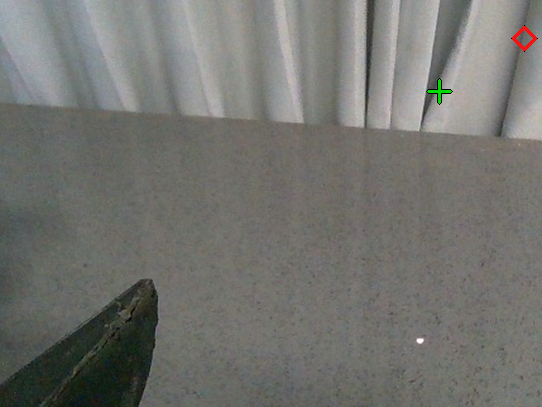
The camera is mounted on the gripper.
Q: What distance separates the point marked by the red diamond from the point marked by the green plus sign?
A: About 11.5 centimetres.
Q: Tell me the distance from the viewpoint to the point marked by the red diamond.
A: About 54.6 centimetres.
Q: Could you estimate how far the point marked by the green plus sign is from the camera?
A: About 60.8 centimetres.
